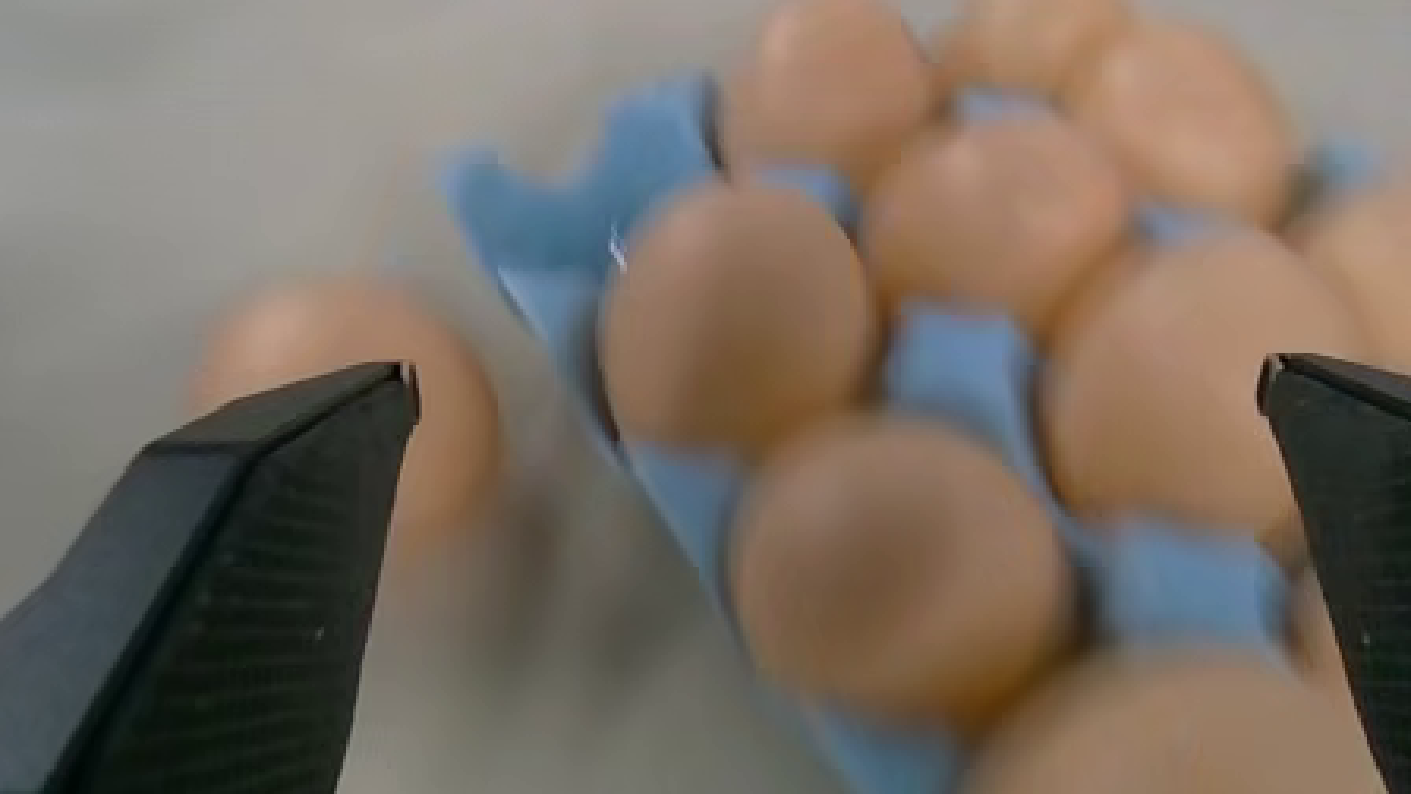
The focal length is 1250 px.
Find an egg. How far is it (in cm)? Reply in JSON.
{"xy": [902, 584], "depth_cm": 14.3}
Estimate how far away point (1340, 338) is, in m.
0.171
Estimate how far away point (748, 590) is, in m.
0.151
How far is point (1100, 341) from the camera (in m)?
0.172
